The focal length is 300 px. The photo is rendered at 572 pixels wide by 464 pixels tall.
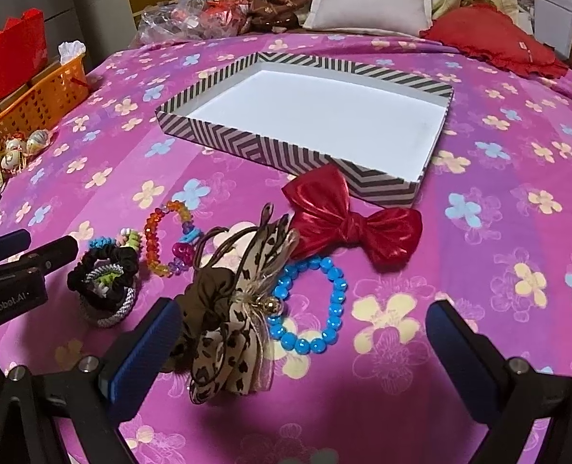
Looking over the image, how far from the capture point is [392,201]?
0.222 metres

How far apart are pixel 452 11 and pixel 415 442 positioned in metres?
0.981

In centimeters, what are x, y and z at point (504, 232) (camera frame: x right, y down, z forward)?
(18.6, 0.3, 20.1)

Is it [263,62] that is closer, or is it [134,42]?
[263,62]

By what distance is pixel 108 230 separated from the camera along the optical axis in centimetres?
25.8

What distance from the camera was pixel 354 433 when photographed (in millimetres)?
133

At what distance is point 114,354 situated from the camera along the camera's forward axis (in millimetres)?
71

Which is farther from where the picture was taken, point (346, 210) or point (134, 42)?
point (134, 42)

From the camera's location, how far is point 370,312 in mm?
180

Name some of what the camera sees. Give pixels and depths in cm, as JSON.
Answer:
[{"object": "striped box", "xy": [266, 150], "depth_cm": 26.5}]

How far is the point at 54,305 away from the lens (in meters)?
0.206

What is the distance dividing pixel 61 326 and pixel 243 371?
0.176 m

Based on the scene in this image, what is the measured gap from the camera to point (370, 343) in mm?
167

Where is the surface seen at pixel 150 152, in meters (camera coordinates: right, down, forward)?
(-0.174, -0.099, 0.338)

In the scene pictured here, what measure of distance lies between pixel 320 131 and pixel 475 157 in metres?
0.177

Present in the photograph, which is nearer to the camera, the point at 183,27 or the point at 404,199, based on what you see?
the point at 404,199

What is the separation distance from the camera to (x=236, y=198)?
10.34 inches

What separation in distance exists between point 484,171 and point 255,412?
0.295 metres
